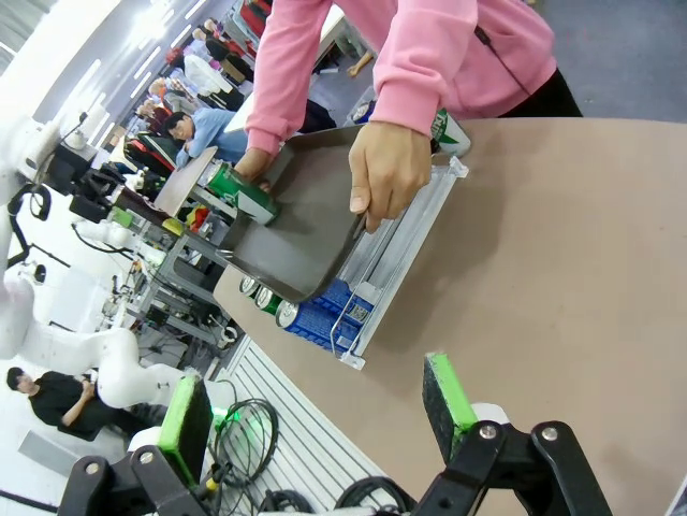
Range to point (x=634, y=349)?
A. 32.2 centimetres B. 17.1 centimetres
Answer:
A
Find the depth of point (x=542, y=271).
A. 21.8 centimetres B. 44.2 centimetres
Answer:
B
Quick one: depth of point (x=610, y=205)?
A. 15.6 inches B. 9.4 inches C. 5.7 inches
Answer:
A
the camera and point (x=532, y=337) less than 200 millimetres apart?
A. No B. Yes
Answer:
A
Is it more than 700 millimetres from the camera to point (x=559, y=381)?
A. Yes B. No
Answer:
B
